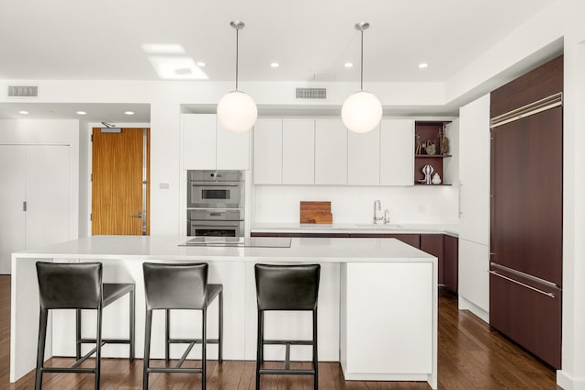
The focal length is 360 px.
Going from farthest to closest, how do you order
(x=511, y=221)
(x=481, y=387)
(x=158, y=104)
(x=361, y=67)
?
(x=158, y=104) > (x=361, y=67) > (x=511, y=221) > (x=481, y=387)

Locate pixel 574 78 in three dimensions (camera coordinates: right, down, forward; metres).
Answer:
(1.85, -0.77, 2.37)

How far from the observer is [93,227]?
5.64 m

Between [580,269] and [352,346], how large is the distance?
158 centimetres

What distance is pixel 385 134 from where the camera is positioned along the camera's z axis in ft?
16.0

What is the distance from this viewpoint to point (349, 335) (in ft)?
7.97

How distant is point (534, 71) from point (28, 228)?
6.75 metres

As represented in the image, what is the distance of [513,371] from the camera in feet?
8.80

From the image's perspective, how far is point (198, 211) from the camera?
15.0ft

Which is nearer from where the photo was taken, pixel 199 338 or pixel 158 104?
pixel 199 338

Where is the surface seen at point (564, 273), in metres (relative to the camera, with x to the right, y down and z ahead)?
(1.86, 0.53, 2.46)

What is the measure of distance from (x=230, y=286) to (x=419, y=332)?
1.40 m

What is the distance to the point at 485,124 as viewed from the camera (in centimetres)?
364

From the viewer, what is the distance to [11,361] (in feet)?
7.98

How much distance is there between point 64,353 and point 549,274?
3749 millimetres

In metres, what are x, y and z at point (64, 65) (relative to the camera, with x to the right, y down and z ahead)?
(-2.51, -1.42, 3.96)

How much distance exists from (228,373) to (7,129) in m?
5.38

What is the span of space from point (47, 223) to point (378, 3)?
5600 millimetres

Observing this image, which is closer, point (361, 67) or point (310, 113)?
point (361, 67)

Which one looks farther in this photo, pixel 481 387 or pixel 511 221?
pixel 511 221

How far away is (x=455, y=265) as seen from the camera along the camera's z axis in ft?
14.6

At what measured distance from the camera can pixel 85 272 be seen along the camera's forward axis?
7.29 feet

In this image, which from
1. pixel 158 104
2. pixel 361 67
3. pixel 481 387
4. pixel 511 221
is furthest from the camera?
pixel 158 104
